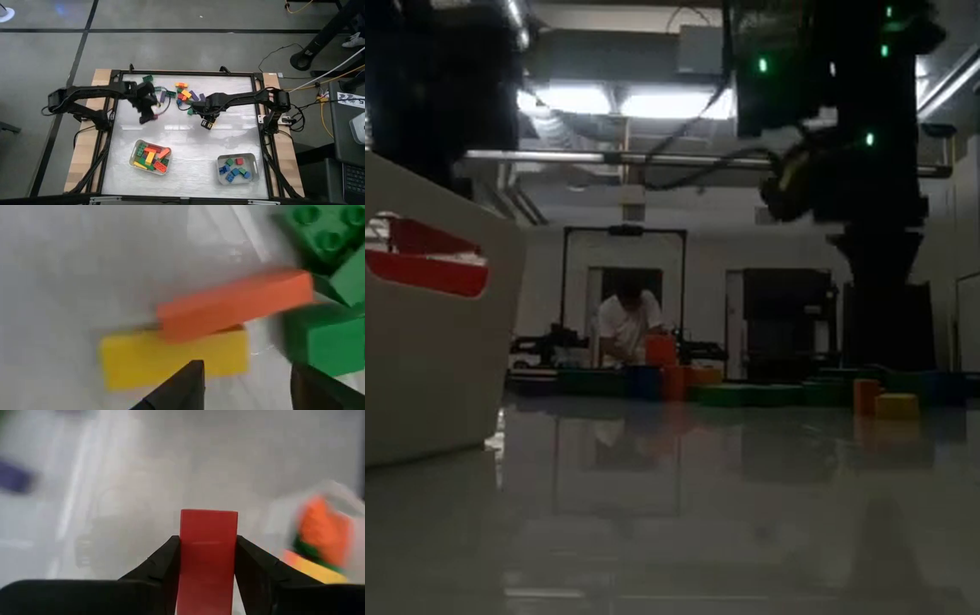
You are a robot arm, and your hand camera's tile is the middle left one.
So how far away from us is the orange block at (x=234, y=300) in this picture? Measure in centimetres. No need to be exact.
The depth is 14 centimetres.
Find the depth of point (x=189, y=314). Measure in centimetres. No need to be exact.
Close to 14 centimetres.
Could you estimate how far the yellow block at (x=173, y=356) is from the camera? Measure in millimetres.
It's about 157 millimetres away.
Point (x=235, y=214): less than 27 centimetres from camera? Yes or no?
Yes.
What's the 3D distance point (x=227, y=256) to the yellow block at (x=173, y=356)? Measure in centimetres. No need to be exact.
The distance is about 6 centimetres.
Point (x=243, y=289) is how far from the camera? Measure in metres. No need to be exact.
It's 0.15 metres away.
